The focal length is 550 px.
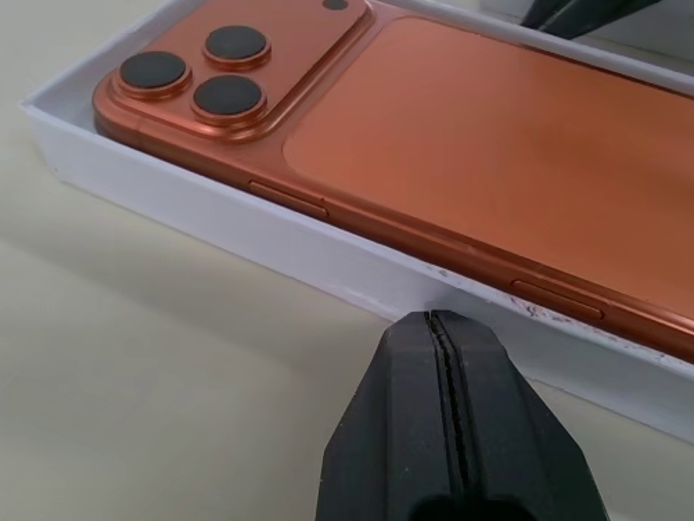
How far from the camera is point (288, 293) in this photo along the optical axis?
0.369ft

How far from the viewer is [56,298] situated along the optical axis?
11.2cm

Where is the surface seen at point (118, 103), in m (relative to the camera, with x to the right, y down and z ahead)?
(-0.047, -0.033, 0.117)

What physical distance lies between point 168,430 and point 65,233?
0.05 meters

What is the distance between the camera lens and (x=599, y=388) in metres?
0.09

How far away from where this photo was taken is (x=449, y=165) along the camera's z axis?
0.11m

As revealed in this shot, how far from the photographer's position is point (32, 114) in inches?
4.59

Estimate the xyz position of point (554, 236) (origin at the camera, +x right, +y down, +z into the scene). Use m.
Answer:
(0.037, -0.004, 0.096)

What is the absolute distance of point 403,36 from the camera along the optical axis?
0.465 ft

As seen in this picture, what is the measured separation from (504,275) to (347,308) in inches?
1.28

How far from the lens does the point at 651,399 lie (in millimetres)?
90

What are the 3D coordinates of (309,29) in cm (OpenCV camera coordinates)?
(-0.9, -5.7, 13.8)

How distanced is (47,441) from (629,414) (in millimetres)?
102

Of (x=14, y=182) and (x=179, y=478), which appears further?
(x=14, y=182)

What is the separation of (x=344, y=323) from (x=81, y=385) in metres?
0.05

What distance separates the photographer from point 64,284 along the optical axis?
4.49 inches

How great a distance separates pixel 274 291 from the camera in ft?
0.37

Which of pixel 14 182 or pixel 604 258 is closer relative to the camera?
pixel 604 258

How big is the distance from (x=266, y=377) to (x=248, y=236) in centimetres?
2.9

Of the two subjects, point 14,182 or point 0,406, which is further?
point 14,182
